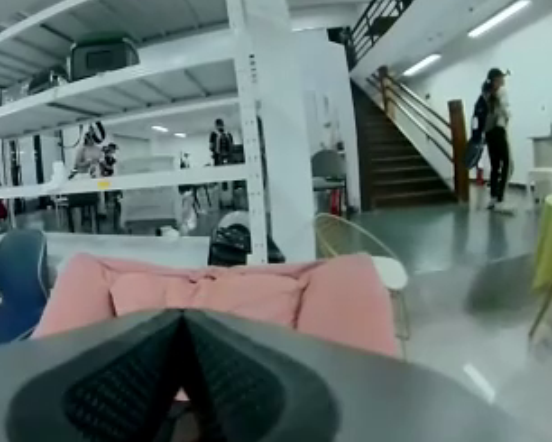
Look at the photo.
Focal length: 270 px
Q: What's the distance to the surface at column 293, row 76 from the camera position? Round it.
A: 4 feet
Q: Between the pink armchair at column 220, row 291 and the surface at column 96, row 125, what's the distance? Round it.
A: 5 feet
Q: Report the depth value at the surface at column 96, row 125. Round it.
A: 5 feet
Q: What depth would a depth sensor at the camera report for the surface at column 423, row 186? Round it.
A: 12 feet
